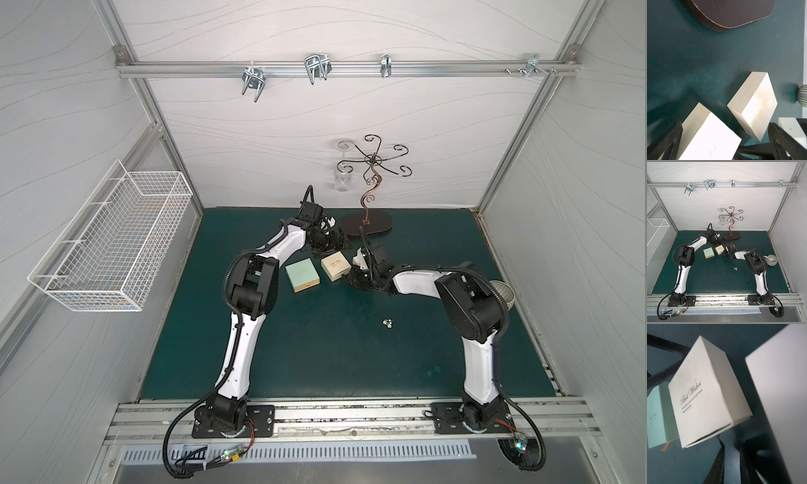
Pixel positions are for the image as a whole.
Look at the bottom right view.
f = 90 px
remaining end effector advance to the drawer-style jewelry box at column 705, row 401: 0.011 metres
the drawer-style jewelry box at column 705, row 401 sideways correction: 0.026 metres to the left
